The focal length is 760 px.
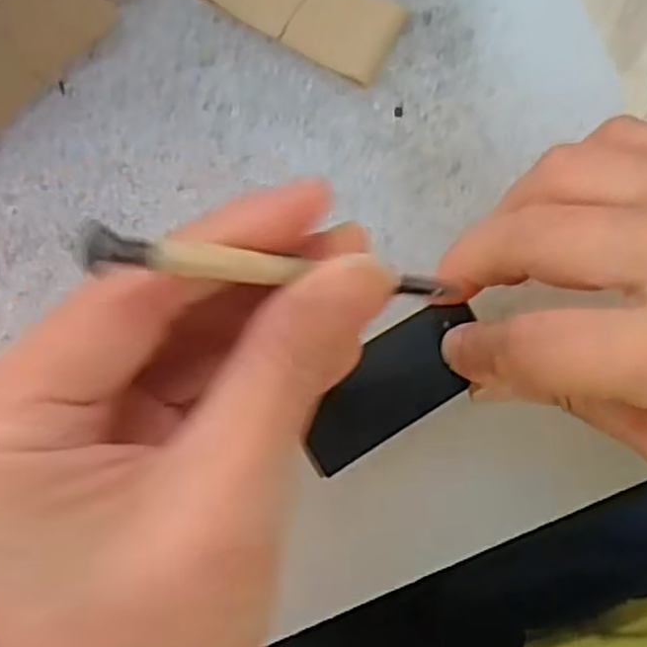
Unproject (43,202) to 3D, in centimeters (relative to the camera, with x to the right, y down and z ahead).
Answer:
(-8.5, -3.7, 23.1)

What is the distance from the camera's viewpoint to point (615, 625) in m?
0.34

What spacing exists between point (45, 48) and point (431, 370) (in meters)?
0.15

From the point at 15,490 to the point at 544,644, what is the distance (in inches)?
10.25

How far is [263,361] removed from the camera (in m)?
0.14

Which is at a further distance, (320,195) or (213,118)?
(213,118)

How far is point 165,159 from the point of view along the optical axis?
9.14 inches

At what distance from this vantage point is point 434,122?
230 millimetres

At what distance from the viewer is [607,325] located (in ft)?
0.54

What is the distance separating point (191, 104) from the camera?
23.2 centimetres

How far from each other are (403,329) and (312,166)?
0.06m

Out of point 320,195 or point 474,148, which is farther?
point 474,148

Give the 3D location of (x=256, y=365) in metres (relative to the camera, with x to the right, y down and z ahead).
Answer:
(-0.013, 0.008, 0.143)

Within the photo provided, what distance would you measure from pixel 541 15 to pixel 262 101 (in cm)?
9.2

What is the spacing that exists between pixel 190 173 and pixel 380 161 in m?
0.06

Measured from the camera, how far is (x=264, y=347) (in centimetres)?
14.4

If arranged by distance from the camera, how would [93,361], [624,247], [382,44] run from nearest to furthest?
[93,361], [624,247], [382,44]

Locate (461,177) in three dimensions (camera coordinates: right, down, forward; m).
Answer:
(0.043, -0.045, 0.230)

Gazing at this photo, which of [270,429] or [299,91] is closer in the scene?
[270,429]

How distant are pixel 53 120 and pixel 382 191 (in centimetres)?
10.4

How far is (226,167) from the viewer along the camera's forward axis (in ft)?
0.76

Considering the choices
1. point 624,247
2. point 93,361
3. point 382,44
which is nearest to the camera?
point 93,361

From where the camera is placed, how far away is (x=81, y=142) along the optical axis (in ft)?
0.76
